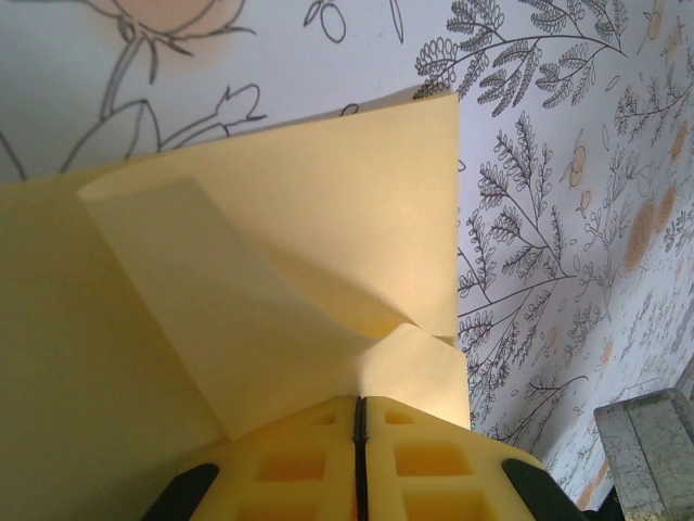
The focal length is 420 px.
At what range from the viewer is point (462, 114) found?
0.306ft

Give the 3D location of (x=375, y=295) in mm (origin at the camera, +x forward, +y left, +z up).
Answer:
(89, -5, -7)

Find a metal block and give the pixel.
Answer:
(645,445)

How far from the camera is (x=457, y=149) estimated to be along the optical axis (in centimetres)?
9.4

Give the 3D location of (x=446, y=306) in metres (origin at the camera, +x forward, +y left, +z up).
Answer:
(0.108, -0.024, -0.012)

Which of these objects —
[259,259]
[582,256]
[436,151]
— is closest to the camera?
[259,259]

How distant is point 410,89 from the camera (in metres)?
0.081

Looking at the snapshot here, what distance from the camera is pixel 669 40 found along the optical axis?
17.1 cm

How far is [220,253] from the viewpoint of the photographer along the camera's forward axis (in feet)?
0.207

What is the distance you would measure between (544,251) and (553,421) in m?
0.102

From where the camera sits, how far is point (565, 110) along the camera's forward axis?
12.6cm

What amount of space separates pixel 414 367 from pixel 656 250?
22.4cm

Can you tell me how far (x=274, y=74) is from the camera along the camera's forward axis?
62 mm

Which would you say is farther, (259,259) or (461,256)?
(461,256)

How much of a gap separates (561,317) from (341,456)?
0.135m

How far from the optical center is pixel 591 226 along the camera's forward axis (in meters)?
0.165

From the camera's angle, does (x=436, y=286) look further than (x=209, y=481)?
Yes

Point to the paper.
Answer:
(272, 272)

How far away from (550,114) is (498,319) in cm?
6.2
